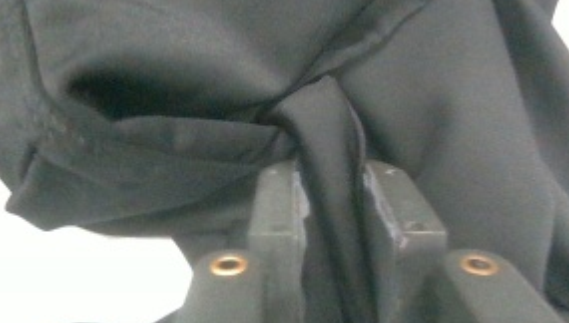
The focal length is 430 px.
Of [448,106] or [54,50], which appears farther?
[448,106]

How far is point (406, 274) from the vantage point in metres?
0.073

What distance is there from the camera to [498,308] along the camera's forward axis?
60 millimetres

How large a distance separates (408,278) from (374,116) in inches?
1.91

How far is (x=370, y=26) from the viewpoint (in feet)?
0.389

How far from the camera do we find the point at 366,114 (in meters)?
0.111

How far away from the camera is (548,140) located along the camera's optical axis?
0.147 metres

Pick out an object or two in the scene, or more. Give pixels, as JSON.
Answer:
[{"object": "black garment", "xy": [214, 34]}]

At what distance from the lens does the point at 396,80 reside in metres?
0.113

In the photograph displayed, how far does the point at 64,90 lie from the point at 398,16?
86 millimetres

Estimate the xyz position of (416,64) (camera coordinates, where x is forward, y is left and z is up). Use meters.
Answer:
(0.116, -0.035, 0.026)

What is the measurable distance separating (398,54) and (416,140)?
2.5 centimetres

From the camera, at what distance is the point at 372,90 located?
11.1cm

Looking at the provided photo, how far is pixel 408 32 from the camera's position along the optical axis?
0.120 m

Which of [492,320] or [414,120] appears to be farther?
[414,120]

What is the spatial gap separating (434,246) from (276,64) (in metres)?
0.058

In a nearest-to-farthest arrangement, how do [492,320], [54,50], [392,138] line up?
1. [492,320]
2. [54,50]
3. [392,138]

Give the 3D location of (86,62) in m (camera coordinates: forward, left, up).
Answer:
(0.086, 0.039, 0.019)
